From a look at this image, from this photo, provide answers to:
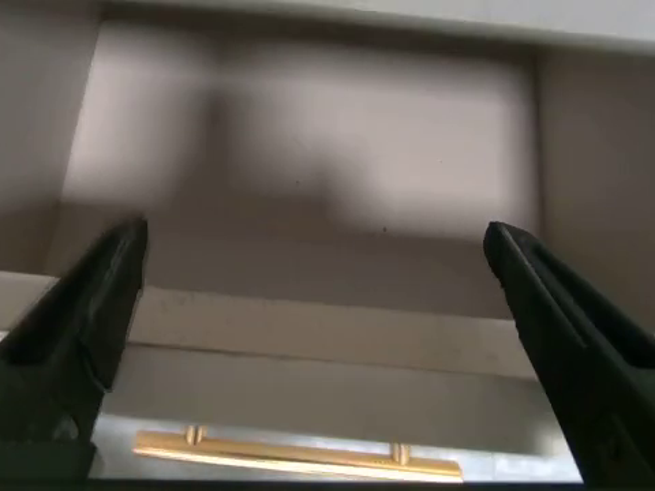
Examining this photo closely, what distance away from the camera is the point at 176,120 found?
32.9cm

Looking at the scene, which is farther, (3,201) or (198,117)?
(198,117)

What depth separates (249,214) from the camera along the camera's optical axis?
1.075ft

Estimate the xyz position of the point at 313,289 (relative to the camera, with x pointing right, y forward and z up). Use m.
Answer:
(-0.011, 0.326, -0.032)

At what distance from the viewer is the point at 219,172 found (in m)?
0.329

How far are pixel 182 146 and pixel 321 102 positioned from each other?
111mm

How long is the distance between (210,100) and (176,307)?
0.248m

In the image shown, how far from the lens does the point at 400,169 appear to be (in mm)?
345

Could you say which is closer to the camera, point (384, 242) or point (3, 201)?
point (3, 201)

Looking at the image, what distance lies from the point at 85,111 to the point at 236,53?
0.124m

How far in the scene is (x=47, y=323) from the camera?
0.082 metres

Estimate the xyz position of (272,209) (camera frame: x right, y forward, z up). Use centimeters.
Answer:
(-4.2, 33.0, 2.7)

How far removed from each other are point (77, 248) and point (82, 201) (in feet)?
0.124

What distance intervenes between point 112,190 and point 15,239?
0.284 ft

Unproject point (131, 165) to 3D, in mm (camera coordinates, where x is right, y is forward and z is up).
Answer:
(-147, 322, 60)

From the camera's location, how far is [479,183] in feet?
1.150

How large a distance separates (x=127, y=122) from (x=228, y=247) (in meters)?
0.124

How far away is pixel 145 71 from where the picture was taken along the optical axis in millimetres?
330

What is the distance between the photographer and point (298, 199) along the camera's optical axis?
333 mm

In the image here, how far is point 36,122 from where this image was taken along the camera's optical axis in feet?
0.842
